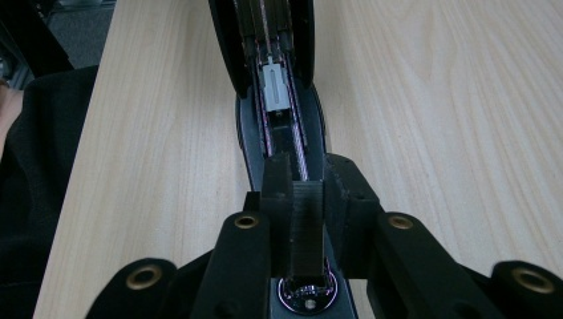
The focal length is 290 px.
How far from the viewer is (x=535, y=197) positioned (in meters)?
0.158

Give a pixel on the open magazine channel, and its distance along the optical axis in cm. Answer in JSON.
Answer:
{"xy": [283, 141], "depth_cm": 14.7}

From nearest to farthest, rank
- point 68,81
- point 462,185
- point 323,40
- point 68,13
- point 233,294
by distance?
1. point 233,294
2. point 462,185
3. point 323,40
4. point 68,81
5. point 68,13

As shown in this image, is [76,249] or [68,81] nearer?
[76,249]

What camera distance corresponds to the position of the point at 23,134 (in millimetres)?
217

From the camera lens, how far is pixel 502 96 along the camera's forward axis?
0.184 metres

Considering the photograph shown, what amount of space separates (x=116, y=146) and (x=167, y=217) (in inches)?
2.58

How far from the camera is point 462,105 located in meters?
0.183

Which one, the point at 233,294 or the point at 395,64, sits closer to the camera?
the point at 233,294

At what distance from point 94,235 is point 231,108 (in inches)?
4.51

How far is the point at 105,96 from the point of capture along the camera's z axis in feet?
0.696

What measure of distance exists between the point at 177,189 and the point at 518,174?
0.200 metres

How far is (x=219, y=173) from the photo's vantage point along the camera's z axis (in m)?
0.179

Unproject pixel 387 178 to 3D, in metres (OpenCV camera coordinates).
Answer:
(0.062, 0.011, 0.169)

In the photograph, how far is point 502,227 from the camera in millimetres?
153

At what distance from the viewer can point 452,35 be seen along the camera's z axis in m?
0.207

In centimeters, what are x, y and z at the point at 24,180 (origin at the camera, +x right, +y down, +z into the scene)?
(-18.8, 1.5, 21.0)

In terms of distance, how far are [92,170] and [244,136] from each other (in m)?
0.106
